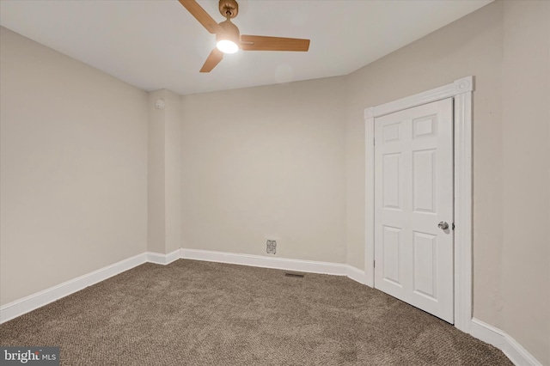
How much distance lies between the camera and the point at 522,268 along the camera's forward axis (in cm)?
169

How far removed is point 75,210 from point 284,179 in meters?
2.59

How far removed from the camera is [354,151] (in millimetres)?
3139

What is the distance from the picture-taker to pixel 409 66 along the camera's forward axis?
251 centimetres

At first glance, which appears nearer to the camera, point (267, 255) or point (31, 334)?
point (31, 334)

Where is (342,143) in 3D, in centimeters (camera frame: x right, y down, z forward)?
(91, -52, 326)

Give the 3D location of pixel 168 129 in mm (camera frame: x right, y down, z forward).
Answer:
(-1663, -835, 3779)

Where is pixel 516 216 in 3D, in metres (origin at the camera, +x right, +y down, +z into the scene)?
(1.73, 0.24, 1.75)

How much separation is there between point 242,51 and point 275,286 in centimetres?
272

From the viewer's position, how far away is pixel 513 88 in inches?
69.8

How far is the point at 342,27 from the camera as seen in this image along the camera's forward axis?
7.28 feet

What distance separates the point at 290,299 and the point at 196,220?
2069 mm

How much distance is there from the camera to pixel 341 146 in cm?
327

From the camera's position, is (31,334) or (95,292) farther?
(95,292)

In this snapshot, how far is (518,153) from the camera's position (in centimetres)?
173

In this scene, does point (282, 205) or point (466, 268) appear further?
point (282, 205)

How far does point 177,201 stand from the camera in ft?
13.0

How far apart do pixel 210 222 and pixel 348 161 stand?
2292mm

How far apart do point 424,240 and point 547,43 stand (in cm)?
171

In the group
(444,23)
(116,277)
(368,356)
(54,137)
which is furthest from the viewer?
(116,277)

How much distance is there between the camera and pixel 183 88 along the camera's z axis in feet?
12.2

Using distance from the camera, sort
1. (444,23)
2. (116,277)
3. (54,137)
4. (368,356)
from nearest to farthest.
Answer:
(368,356), (444,23), (54,137), (116,277)

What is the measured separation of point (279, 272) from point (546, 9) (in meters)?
3.41
